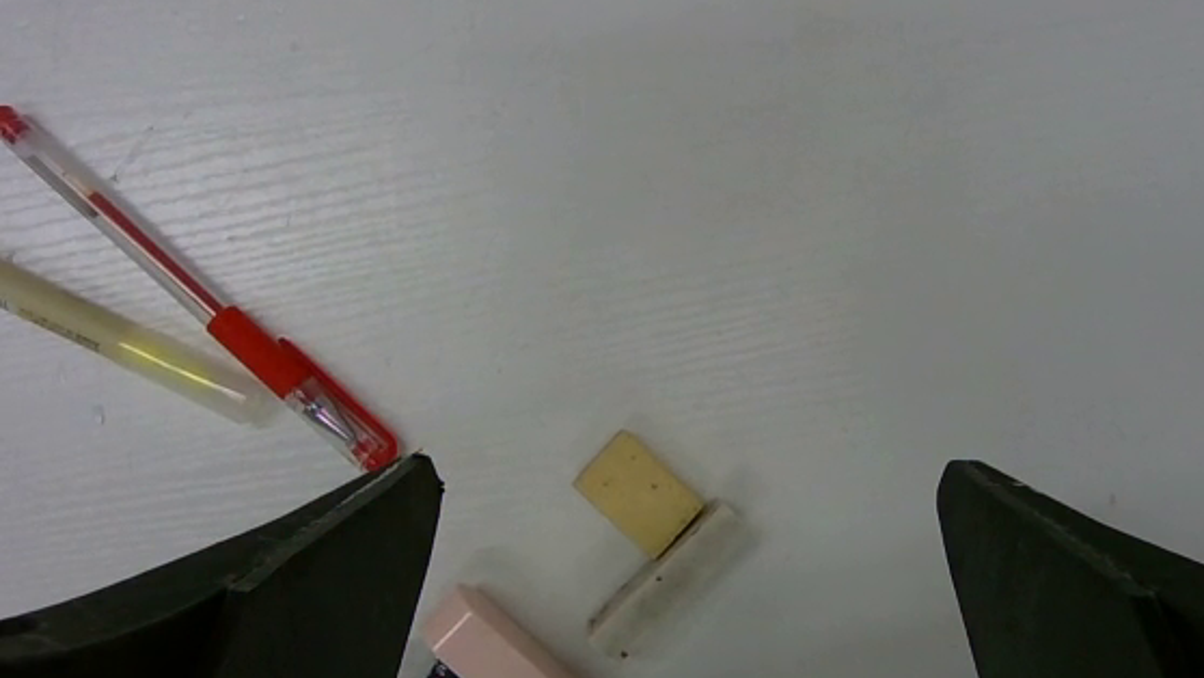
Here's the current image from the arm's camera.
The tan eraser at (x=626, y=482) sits 0.241 meters from the camera.
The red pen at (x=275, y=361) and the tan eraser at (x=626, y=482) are 0.103 meters apart.
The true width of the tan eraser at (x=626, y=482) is 0.021 meters.
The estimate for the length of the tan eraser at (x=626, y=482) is 0.031 meters.
